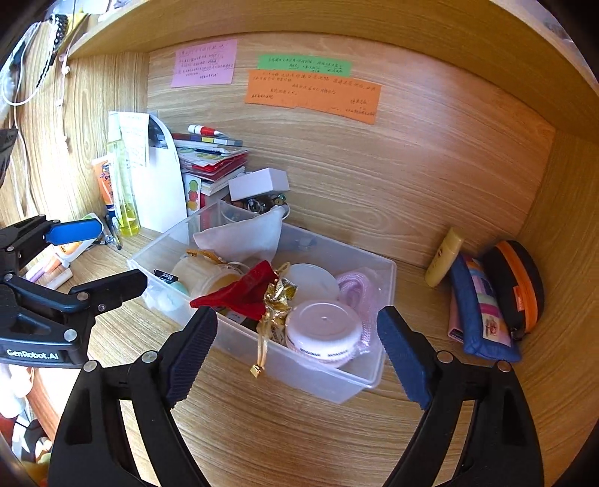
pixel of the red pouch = column 243, row 290
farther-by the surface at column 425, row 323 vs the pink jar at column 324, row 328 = 109mm
